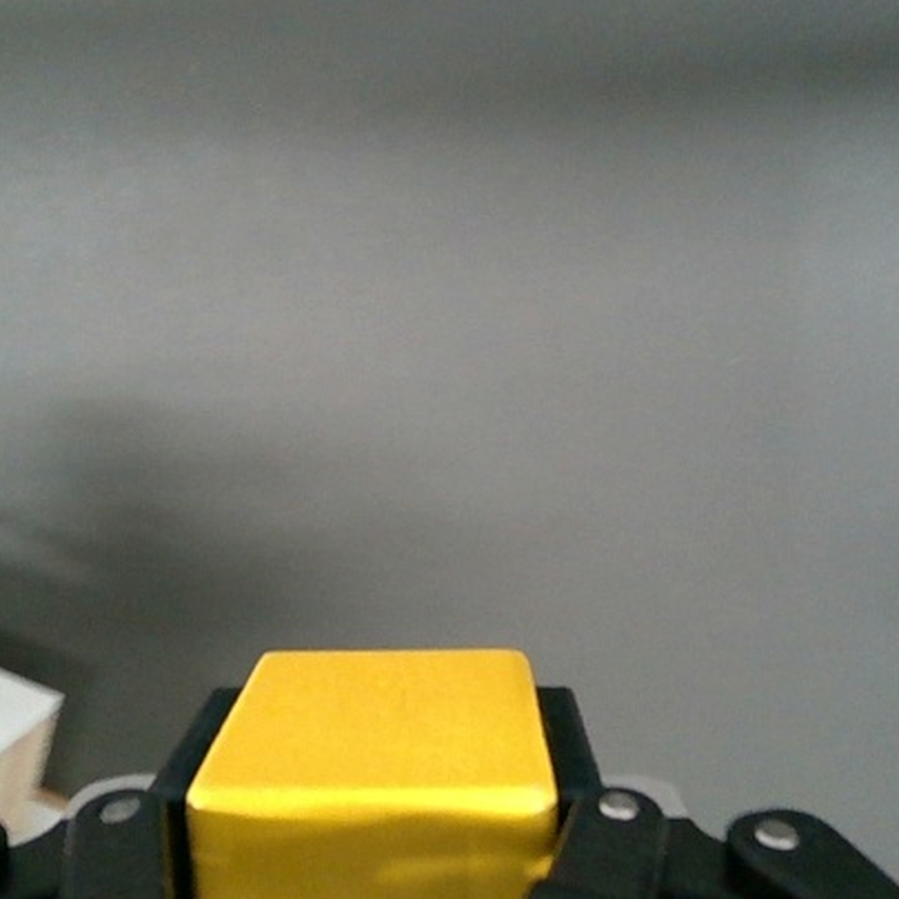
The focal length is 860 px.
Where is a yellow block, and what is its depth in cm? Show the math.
Position in the image: (376, 784)
Edges: (187, 809), (558, 809)
Size in pixels = 558 - 187 = 371 px
Real size ≈ 4.7 cm
Distance = focal length * real size / size in pixels = 860 * 4.7 / 371 = 10.9 cm
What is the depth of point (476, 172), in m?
0.492
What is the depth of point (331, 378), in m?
0.531
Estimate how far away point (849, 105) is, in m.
0.452
